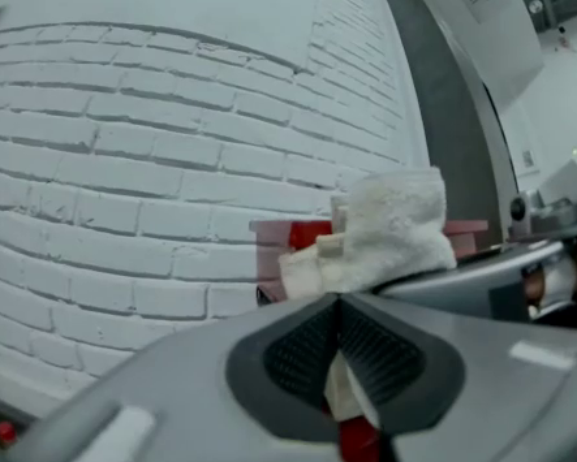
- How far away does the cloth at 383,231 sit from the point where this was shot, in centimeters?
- It's 8.9 cm away.
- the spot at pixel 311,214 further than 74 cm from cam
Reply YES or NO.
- NO
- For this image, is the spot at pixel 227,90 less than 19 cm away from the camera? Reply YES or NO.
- NO
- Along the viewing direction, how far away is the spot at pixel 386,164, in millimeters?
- 488 mm from the camera.
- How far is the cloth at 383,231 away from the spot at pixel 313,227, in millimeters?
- roughly 49 mm
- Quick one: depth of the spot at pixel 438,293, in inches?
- Somewhere near 2.8 in.
